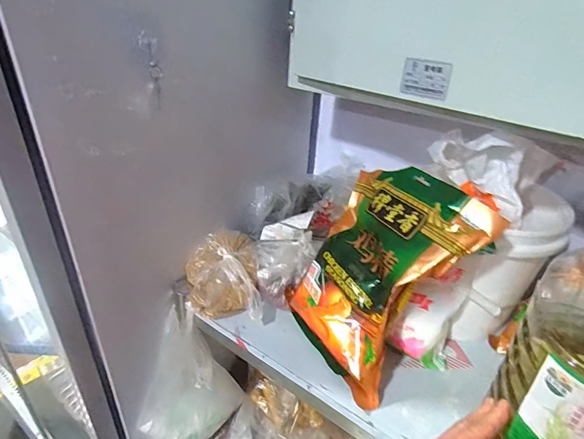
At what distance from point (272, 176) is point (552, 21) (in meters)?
0.479

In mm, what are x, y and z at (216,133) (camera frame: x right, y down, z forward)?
(-127, -143, 649)

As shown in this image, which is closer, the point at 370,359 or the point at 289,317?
the point at 370,359

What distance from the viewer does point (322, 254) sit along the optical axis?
1.675ft

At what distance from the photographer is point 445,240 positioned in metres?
0.413

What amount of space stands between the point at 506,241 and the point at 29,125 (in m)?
0.543

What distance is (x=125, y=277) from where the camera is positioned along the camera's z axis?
0.649m

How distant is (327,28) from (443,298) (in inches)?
16.19

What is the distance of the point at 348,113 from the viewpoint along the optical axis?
77.1 cm

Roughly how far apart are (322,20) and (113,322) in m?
0.601

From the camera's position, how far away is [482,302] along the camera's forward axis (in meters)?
0.513

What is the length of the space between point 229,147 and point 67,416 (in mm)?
1567

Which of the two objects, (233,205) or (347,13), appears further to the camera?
(233,205)

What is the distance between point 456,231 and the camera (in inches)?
16.27

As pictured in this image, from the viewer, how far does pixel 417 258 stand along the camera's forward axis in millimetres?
420

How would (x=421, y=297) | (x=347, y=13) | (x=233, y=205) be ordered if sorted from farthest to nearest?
1. (x=233, y=205)
2. (x=347, y=13)
3. (x=421, y=297)

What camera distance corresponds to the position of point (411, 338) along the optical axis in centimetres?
50.3

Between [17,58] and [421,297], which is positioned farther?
[421,297]

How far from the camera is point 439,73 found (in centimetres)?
43.4

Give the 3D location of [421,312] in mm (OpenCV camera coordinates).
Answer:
(173, 125, 499)

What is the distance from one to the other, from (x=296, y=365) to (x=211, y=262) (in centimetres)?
21.6

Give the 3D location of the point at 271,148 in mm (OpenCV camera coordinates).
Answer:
(-39, -133, 728)

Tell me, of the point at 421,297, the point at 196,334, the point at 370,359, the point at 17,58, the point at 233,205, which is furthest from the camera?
the point at 233,205
